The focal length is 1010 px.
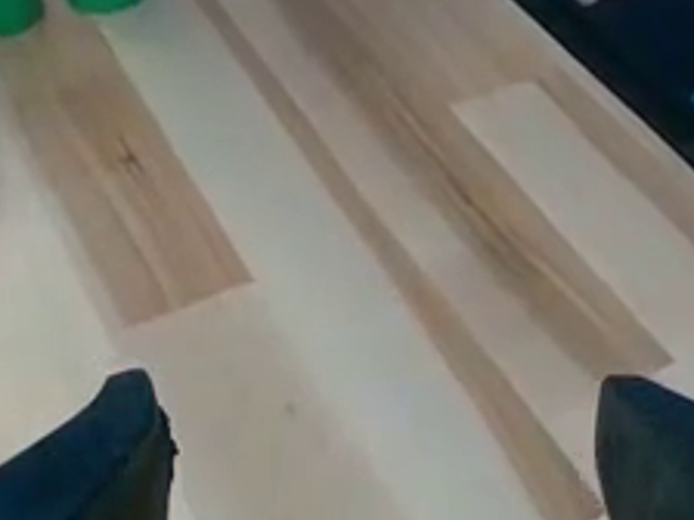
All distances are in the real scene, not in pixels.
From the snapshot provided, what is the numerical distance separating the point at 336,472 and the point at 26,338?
0.09 m

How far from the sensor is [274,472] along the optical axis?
238 millimetres

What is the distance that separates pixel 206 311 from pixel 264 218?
37mm

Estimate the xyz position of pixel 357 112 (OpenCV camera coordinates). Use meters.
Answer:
(0.003, -0.047, 0.322)

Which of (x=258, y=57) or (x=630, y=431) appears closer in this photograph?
(x=630, y=431)

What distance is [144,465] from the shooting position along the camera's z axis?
89mm

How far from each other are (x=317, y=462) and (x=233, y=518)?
0.080 ft

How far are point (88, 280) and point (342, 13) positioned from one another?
14.2 centimetres

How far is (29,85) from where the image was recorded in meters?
0.32

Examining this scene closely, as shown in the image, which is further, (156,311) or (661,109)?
(661,109)

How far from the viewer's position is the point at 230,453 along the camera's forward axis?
24.0cm

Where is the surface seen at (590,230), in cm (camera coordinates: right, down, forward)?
(7.0, -0.9, 29.5)

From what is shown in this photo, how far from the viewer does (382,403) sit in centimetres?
25.2

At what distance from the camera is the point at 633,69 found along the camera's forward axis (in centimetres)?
34.3

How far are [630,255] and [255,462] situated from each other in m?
0.12

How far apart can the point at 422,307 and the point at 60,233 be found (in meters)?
0.10

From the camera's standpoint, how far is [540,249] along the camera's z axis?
0.29m

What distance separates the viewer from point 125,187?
0.963ft

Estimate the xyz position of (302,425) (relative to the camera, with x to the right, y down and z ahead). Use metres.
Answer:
(-0.011, 0.041, 0.247)

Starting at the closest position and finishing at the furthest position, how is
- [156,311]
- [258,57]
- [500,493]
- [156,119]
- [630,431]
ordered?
1. [630,431]
2. [500,493]
3. [156,311]
4. [156,119]
5. [258,57]

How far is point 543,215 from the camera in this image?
298 millimetres

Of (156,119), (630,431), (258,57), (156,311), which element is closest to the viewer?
(630,431)
